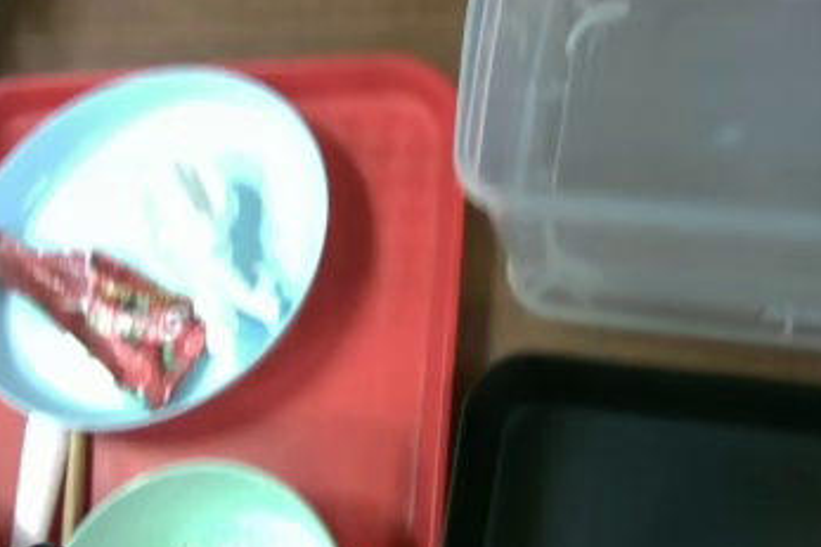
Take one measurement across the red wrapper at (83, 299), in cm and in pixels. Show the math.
True span ≈ 3.9 cm
Endpoints: (62, 326), (115, 259)
Apparent span = √((115 − 62)² + (326 − 259)²) = 85 px
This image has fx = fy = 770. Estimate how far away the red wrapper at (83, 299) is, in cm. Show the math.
Depth = focal length × true span / apparent span = 770 × 3.9 / 85 = 35.3 cm
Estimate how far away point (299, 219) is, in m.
0.356
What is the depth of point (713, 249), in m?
0.253
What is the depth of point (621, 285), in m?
0.318
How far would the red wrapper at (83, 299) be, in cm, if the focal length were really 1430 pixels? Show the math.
Depth = focal length × true span / apparent span = 1430 × 3.9 / 85 = 65.6 cm
